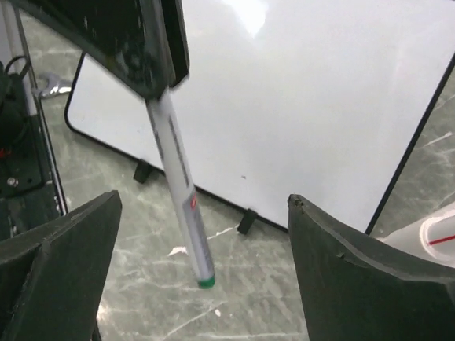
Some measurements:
On the horizontal axis of the image, the gripper is positioned relative to the whiteboard at [323, 48] on the left.
With the whiteboard at [323, 48] as the reference, the small green cap at [207, 282] lies to the left in the picture.
Vertical direction in the photo, the small green cap at [207, 282] to the whiteboard at [323, 48]: up.
the depth move for the whiteboard at [323, 48] to reach the small green cap at [207, 282], relative to the camera, is closer
